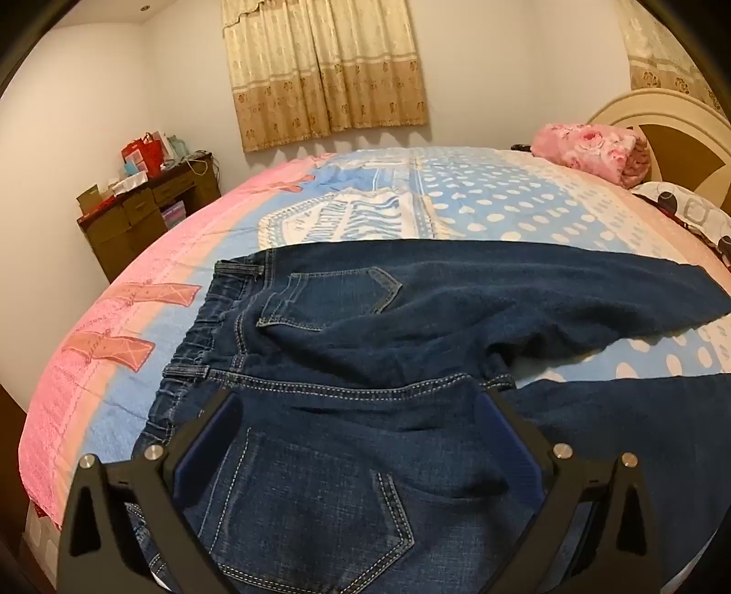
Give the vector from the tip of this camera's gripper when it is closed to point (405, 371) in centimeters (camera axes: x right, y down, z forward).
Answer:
(3.5, 0.8, 6.8)

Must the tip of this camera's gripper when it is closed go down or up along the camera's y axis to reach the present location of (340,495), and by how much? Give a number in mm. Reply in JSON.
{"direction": "down", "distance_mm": 77}

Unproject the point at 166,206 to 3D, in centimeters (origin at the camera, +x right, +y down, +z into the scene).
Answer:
(-139.5, -78.1, 159.2)

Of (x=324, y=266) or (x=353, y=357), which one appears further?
(x=324, y=266)

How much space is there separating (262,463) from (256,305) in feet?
0.516

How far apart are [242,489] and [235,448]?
1.22 inches

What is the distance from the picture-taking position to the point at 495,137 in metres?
1.663

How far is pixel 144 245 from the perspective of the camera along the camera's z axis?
1.365 m

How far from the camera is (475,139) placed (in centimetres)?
171.4

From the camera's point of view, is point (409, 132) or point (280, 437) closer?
point (280, 437)

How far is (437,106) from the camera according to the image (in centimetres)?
160.2

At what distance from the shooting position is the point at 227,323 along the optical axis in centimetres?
26.9

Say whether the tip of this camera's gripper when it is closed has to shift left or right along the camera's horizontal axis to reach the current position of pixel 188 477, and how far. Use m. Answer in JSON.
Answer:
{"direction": "left", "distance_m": 0.048}

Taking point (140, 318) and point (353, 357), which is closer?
point (353, 357)

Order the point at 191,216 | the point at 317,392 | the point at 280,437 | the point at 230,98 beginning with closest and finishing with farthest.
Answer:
the point at 280,437 < the point at 317,392 < the point at 191,216 < the point at 230,98

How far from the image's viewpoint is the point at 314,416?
188 millimetres

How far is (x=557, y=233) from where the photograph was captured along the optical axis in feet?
1.158

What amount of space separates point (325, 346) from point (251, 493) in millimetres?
126

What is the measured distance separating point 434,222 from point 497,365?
0.305 metres

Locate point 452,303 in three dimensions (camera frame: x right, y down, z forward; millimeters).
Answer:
(83, -8, 231)

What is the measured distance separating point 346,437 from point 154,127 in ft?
9.876

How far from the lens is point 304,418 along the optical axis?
18.7 cm

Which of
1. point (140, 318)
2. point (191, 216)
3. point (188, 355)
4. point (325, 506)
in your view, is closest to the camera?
point (325, 506)

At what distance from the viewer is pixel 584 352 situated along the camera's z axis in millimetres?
186

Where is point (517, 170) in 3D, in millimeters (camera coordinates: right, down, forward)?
(509, -453, 696)

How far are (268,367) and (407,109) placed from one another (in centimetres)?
211.4

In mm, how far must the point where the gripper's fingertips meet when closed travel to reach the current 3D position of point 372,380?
71
